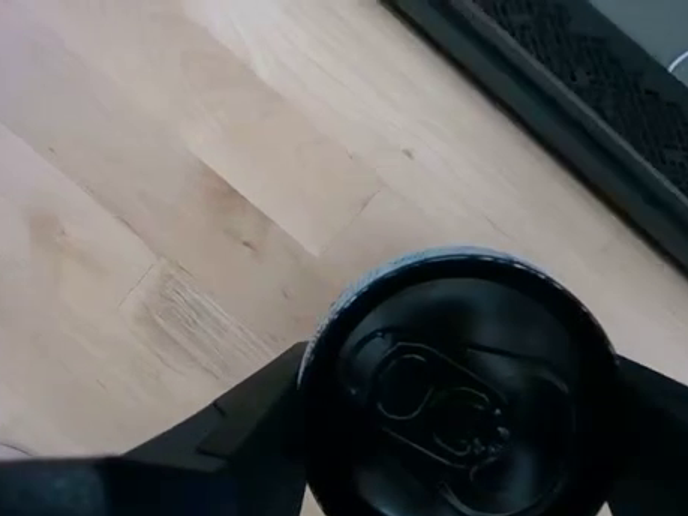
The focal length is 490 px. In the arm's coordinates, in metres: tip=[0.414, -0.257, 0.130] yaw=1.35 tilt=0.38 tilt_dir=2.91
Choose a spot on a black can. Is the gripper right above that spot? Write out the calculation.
Black can: pixel (460, 396)
Where the gripper would land: (448, 354)
Gap right in the image ≈ 0.000 m
Gap up in the image ≈ -0.003 m
Image right, in the arm's axes = (cos(yaw), sin(yaw)) = (cos(1.35), sin(1.35)) = (0.219, 0.976)
Image up, in the arm's axes = (-sin(yaw), cos(yaw)) = (-0.976, 0.219)
Move = gap right × image right + gap up × image up = 0.000 × (0.219, 0.976) + (-0.003) × (-0.976, 0.219) = (0.003, -0.001) m
Target = tip + move = (0.414, -0.257) + (0.003, -0.001) = (0.417, -0.258) m
Length of the move = √(0.003² + (-0.001)²) = 0.003 m
Lined up (within 0.02 m)? 0.003 < 0.02, so yes
